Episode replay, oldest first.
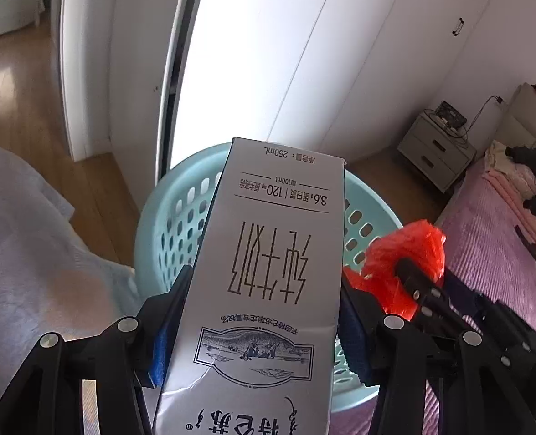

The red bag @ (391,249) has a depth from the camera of 18.8 cm.
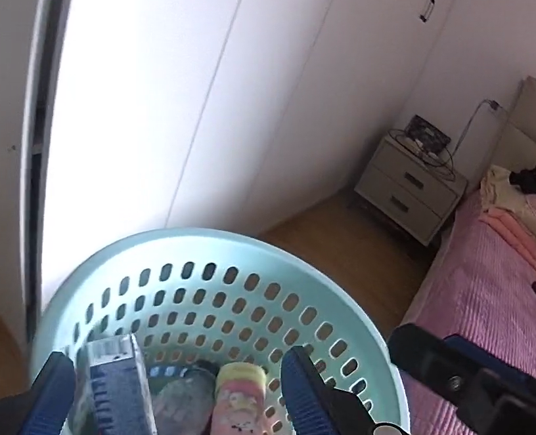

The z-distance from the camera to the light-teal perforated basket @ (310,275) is 34.8 cm.
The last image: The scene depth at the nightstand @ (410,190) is 192.1 cm.
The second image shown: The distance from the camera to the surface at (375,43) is 129.7 cm.
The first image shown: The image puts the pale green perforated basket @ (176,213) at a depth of 23.6 cm.
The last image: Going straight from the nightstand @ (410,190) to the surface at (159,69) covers 158.4 cm.
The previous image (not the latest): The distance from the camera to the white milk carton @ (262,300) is 9.0 cm.
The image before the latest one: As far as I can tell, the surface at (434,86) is 154.9 cm from the camera.
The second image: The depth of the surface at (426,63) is 199.9 cm.
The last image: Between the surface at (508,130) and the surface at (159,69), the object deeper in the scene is the surface at (508,130).
